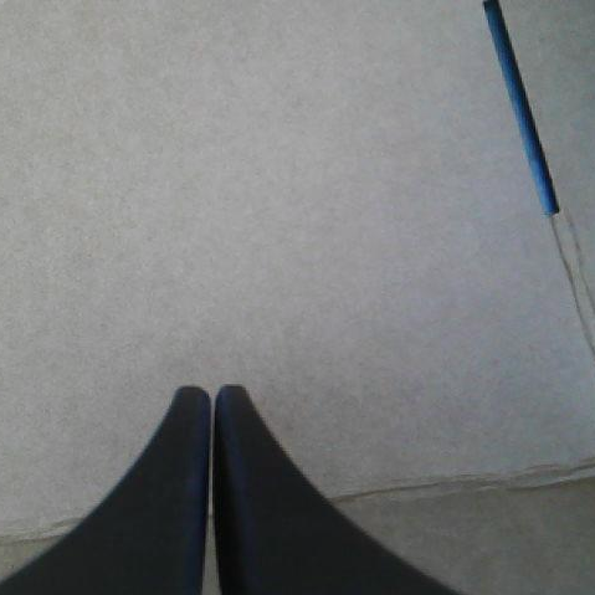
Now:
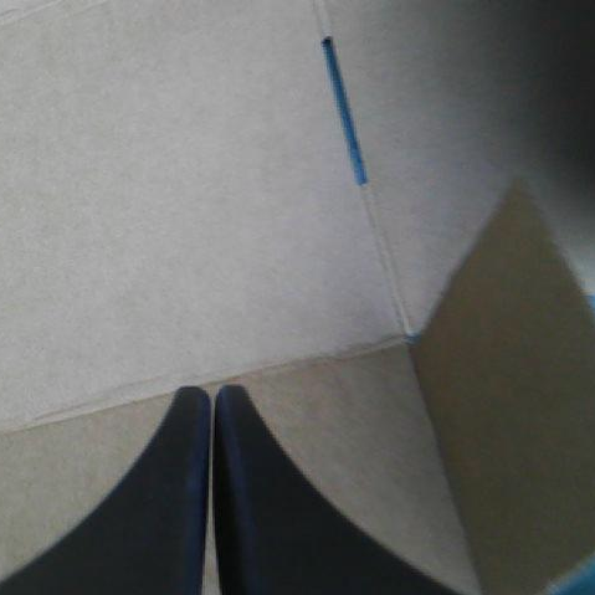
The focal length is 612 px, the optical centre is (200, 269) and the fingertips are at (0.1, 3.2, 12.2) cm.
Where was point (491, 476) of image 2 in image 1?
out of view
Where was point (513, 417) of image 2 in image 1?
out of view
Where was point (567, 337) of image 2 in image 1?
out of view
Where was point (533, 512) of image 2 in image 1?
out of view
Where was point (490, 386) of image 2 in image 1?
out of view
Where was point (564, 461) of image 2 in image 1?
out of view
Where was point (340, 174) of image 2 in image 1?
[516, 197]
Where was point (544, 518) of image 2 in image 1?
out of view
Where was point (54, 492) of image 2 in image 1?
out of view
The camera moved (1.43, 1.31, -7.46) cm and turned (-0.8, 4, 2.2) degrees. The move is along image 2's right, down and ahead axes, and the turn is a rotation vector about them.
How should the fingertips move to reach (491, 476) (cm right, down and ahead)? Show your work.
Same point in image 1: out of view, so can't triangulate
Estimated depth ≈ 17.6 cm
Right of the camera ≈ 8.2 cm
Down from the camera ≈ 5.9 cm
From the fingertips = (right, down, depth) - fingertips = (8.2, 5.9, 17.6) - (0.1, 3.2, 12.2) = (8.1, 2.7, 5.4) cm
Between the fingers? no
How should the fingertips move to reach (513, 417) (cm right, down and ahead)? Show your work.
Same point in image 1: out of view, so can't triangulate
Estimated depth ≈ 16.0 cm
Right of the camera = (x - centre x) * depth / focal length = (513 - 200) * 16.0 / 612 = 8.2 cm
Down from the camera = (y - centre y) * depth / focal length = (417 - 269) * 16.0 / 612 = 3.9 cm
From the fingertips = (right, down, depth) - fingertips = (8.2, 3.9, 16.0) - (0.1, 3.2, 12.2) = (8.1, 0.7, 3.8) cm
Between the fingers? no
